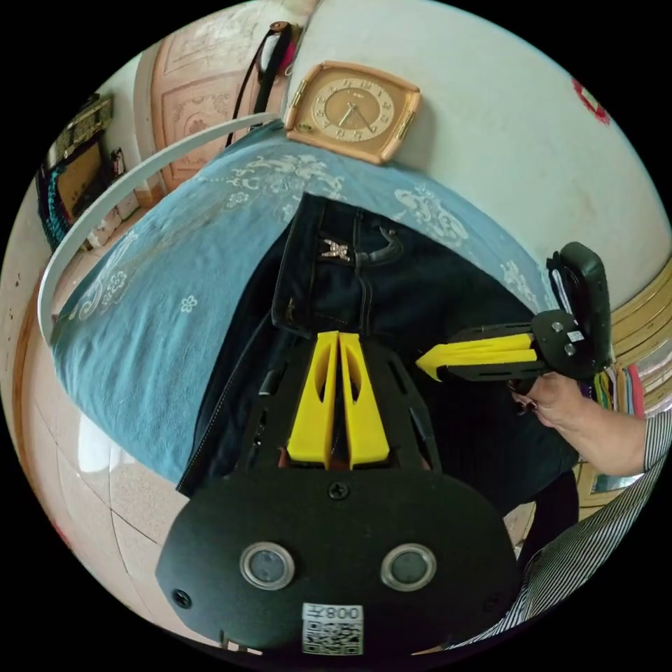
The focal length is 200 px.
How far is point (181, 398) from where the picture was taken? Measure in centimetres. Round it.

19 centimetres

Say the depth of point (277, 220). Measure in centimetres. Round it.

34 centimetres

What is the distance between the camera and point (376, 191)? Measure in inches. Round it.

19 inches

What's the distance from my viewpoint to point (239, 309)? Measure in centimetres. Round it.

22 centimetres

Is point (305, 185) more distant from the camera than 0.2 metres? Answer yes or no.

yes

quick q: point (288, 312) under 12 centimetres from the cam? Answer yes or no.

no

